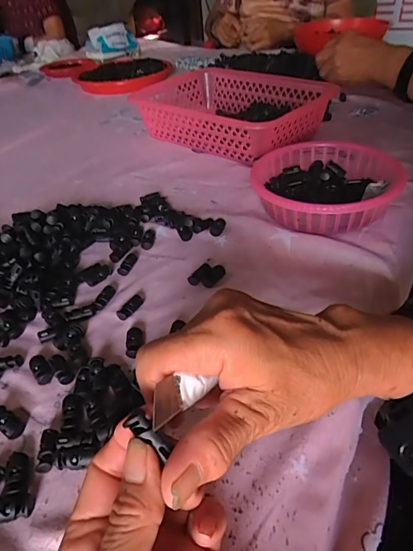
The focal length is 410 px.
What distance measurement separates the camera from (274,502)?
0.815 feet

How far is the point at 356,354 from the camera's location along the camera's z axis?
0.22 metres

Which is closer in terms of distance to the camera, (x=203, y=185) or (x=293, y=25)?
(x=203, y=185)

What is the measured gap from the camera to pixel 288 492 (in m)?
0.25

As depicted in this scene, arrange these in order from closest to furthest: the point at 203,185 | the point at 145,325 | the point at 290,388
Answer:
the point at 290,388, the point at 145,325, the point at 203,185

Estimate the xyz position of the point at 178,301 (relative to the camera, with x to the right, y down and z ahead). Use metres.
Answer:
(-0.027, 0.025, 0.395)

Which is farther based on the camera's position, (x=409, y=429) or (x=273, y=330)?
(x=409, y=429)

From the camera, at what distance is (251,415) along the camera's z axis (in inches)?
7.64

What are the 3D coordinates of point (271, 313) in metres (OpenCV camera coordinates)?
(0.036, 0.021, 0.225)

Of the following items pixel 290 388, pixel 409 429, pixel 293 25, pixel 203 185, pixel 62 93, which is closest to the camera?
pixel 290 388

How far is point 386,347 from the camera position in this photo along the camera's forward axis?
0.23m

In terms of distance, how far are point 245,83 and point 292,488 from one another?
65.2cm

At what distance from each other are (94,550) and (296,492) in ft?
0.43

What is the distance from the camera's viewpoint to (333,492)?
0.25 m

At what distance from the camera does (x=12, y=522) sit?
25.2 cm

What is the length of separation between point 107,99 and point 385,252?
0.73m

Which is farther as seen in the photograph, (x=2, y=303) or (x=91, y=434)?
(x=2, y=303)

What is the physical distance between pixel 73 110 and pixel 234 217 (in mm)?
553

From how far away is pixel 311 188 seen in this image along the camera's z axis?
494 millimetres

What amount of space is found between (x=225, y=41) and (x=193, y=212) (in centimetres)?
85.6

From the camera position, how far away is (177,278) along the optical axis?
419 mm

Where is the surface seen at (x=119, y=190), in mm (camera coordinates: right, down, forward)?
(-123, -121, 576)

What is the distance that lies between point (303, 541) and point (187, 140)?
557 mm
